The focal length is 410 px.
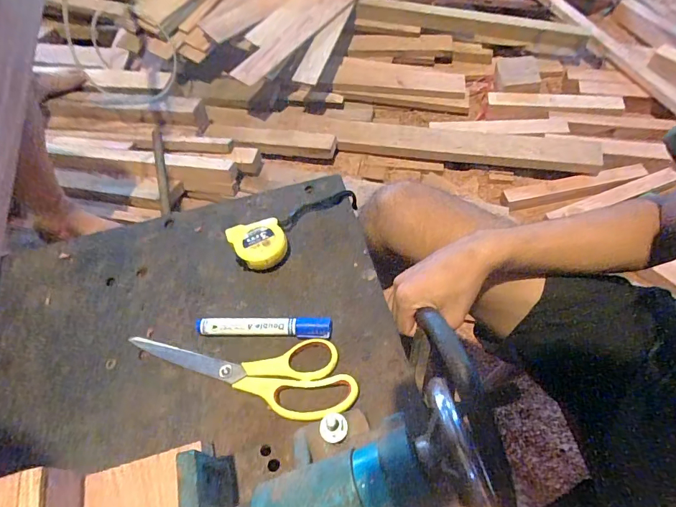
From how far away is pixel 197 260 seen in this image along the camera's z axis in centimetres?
49.1

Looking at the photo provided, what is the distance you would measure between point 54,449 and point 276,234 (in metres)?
0.292

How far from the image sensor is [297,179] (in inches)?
54.74

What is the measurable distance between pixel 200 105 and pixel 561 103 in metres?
1.195

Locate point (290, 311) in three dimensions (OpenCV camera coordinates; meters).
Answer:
(-0.049, 0.062, 0.441)

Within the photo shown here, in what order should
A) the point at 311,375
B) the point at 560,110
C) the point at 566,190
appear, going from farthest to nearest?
the point at 560,110
the point at 566,190
the point at 311,375

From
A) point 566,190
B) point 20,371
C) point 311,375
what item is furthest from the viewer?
point 566,190

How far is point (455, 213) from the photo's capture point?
475mm

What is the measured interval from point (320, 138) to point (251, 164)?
0.236 metres

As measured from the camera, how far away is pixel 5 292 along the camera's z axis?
484mm

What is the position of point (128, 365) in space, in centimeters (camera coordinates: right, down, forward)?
(-21.0, 11.5, 43.0)

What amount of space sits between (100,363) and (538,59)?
162.5 centimetres

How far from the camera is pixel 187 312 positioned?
1.504 feet

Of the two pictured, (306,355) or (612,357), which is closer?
(306,355)

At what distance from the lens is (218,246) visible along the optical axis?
1.636ft

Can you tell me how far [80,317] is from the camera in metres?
0.461

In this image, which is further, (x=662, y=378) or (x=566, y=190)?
(x=566, y=190)

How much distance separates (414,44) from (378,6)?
0.183 m

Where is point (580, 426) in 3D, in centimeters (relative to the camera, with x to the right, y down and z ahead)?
(29.1, 20.7, 45.9)

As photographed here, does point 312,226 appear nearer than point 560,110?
Yes

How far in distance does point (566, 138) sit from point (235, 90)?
42.76 inches

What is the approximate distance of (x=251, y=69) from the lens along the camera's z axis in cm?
128.6

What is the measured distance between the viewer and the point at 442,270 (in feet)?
1.421
